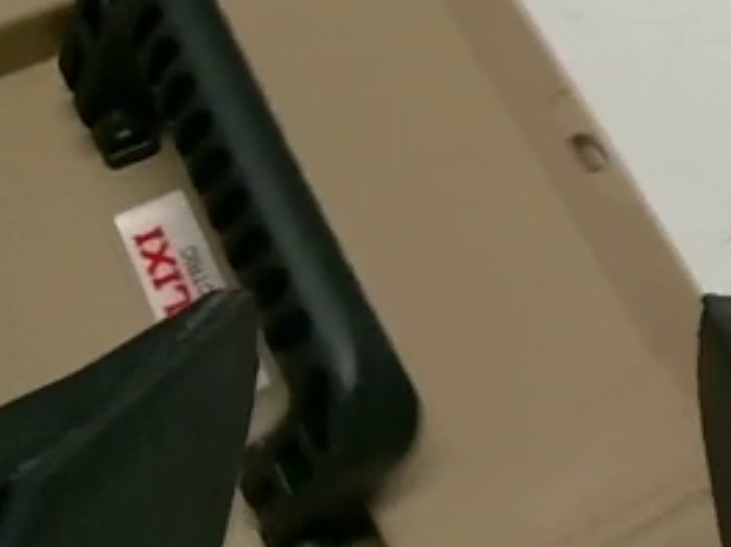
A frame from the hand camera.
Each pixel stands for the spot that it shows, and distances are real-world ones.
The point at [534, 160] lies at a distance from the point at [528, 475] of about 0.08 m.
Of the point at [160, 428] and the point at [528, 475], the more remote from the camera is the point at [528, 475].
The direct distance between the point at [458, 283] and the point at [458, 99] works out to 0.05 m.
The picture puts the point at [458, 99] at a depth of 0.29 m.
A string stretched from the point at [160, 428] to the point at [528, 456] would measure 0.15 m.
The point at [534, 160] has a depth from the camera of 0.28 m.
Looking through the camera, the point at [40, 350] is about 0.28 m away.
